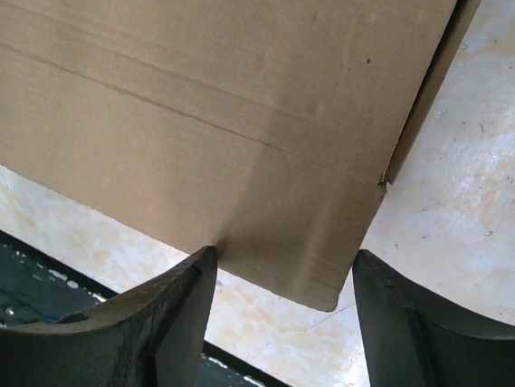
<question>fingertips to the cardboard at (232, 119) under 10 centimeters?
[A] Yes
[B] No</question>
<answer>[A]</answer>
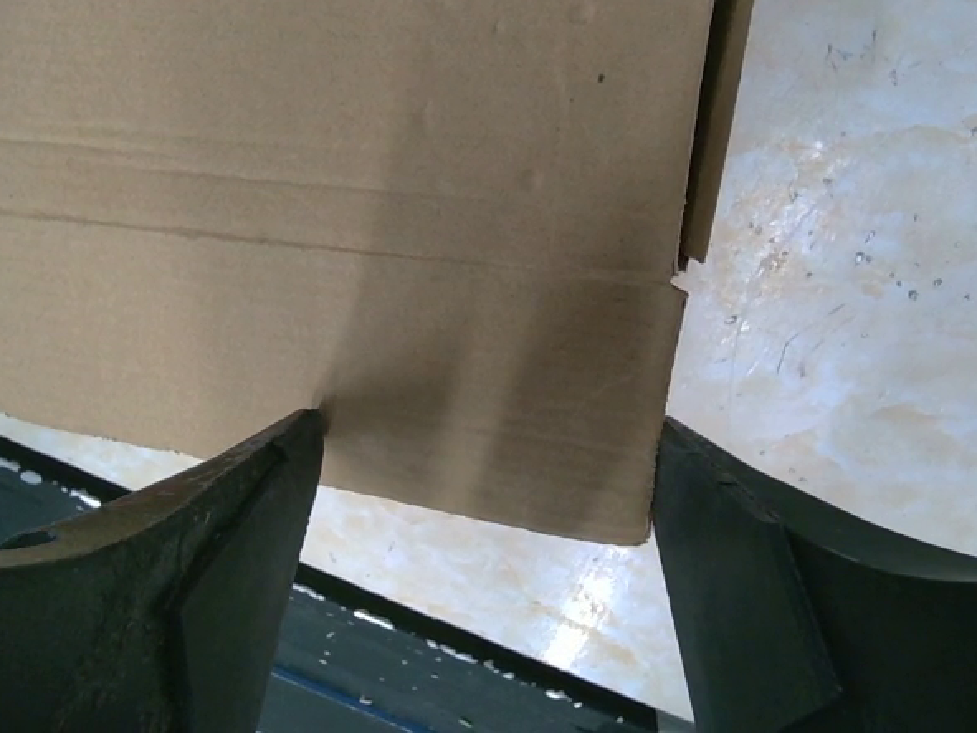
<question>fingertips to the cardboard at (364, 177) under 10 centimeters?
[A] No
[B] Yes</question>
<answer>[B]</answer>
